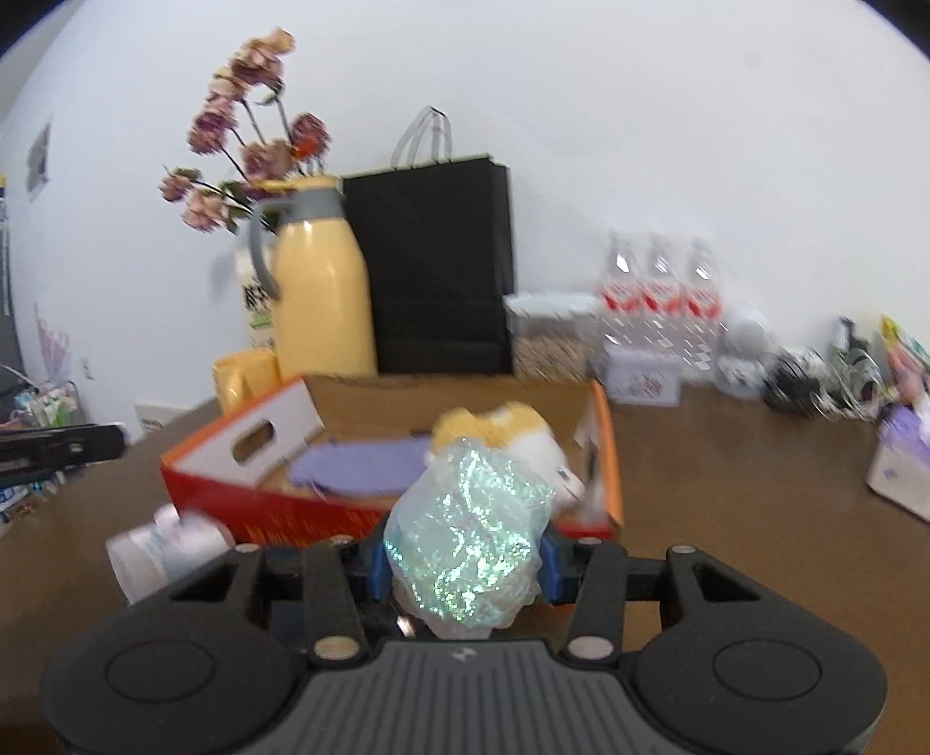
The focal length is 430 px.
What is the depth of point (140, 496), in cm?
36.4
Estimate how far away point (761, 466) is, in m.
0.38
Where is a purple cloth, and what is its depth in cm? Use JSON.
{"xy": [376, 467], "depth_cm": 39.8}
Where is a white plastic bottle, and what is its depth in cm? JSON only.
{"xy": [702, 284], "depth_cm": 53.9}
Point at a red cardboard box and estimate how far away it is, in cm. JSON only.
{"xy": [250, 493], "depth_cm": 25.6}
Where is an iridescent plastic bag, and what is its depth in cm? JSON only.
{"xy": [463, 533], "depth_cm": 11.3}
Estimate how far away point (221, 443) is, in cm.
34.9
